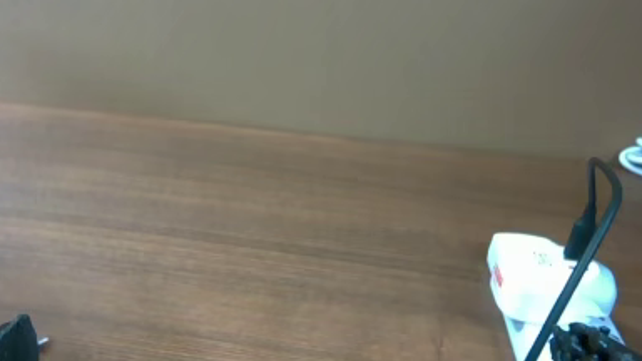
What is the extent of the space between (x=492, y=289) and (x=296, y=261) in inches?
5.83

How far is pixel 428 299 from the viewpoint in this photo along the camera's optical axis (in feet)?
1.300

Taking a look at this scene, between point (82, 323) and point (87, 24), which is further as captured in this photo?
point (87, 24)

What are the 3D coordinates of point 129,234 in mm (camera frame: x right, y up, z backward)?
(-154, -43, -432)

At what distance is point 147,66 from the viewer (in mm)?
610

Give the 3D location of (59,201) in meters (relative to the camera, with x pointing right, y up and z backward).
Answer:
(-0.229, -0.018, -0.465)

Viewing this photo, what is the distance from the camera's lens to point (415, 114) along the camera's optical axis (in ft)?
2.024

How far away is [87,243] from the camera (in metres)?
0.416

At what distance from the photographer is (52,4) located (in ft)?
1.913

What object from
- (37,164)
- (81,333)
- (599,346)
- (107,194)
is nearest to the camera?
(599,346)

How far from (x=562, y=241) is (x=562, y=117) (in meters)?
0.186

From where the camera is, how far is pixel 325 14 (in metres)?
0.569

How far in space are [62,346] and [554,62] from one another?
526mm

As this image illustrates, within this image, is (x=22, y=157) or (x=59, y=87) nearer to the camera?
(x=22, y=157)

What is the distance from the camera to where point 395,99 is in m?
0.609

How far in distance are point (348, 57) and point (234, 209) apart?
22.2 cm

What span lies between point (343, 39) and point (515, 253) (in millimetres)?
304

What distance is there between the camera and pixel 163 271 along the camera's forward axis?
396mm

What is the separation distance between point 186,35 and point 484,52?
0.324m

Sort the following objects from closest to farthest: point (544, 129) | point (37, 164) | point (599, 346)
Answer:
1. point (599, 346)
2. point (37, 164)
3. point (544, 129)

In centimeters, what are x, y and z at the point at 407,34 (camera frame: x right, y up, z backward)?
(9.1, 15.6, -57.3)

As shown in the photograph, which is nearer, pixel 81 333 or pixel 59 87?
pixel 81 333

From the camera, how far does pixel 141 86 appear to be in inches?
24.55
